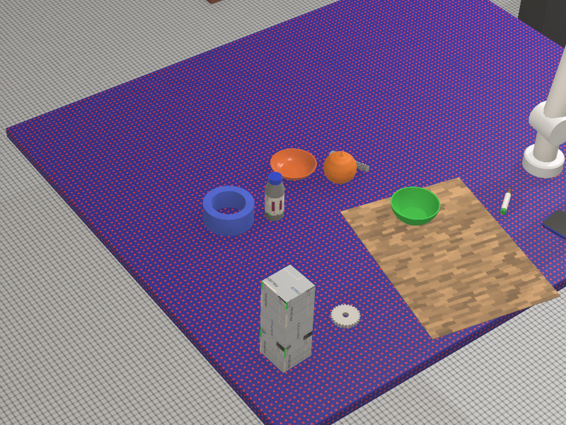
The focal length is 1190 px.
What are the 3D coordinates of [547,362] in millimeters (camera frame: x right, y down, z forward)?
(749, 423, 3376)

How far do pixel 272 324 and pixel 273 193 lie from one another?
0.411m

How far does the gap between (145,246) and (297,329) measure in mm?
467

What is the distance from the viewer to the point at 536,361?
3.377m

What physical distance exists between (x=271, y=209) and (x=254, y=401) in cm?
50.8

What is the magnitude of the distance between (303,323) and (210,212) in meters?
0.428

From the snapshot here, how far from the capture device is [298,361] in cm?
232.0

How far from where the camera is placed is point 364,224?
262.8 centimetres

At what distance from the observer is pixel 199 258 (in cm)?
253.5

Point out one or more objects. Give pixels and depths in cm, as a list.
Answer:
- marker (506, 202): 267.8 cm
- gear (343, 320): 240.2 cm

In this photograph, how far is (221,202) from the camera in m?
2.644

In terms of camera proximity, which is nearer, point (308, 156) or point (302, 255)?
point (302, 255)

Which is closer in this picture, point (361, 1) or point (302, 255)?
point (302, 255)

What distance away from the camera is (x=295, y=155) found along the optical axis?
277.8cm

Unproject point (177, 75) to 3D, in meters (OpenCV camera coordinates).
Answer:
(-0.268, -0.347, 3.028)

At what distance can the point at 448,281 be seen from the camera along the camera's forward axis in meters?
2.503

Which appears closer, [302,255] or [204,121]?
[302,255]

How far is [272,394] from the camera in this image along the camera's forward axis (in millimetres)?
2266
